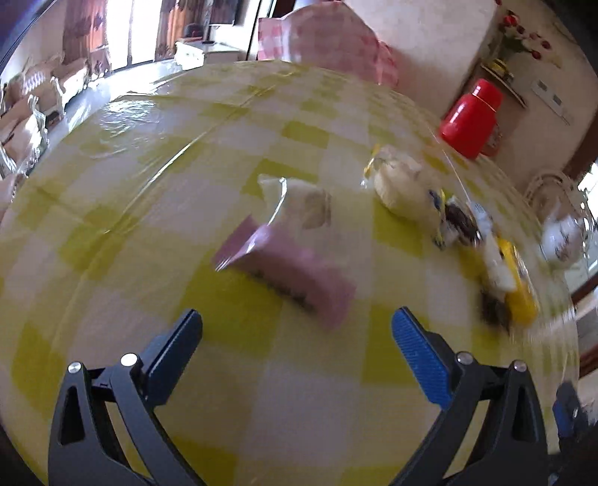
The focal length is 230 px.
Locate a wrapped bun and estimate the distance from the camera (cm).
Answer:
(402, 186), 19.1 cm

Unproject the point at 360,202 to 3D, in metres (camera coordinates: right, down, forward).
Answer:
(0.059, -0.041, 0.209)

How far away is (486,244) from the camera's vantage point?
18.7cm

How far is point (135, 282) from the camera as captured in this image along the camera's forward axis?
11.5cm

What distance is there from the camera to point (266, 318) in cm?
12.7

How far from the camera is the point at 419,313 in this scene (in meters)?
0.155

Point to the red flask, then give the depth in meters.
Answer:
(471, 117), 0.401 meters

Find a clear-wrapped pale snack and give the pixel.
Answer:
(302, 202)

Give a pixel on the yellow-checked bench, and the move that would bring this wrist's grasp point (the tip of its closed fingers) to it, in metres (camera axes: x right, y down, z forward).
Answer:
[123, 209], offset (-0.135, -0.063, 0.009)

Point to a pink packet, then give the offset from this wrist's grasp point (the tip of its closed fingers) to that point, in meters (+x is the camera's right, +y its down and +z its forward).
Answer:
[287,267], offset (-0.005, -0.023, -0.008)

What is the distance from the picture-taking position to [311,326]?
131 mm

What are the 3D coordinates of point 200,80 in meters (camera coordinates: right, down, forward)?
(-0.185, -0.313, 0.325)

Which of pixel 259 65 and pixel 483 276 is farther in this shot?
pixel 259 65

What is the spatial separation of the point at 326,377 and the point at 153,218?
0.513 feet

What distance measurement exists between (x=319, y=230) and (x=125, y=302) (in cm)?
14.5

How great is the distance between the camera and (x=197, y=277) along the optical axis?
129mm

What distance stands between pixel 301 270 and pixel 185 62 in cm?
391.2

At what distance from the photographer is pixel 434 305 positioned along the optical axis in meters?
0.162

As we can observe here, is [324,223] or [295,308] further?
[324,223]

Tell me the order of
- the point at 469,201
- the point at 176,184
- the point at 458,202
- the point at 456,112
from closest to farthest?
the point at 176,184, the point at 458,202, the point at 469,201, the point at 456,112

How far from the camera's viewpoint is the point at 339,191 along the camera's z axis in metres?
0.210

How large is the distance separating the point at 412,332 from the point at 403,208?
0.142 meters
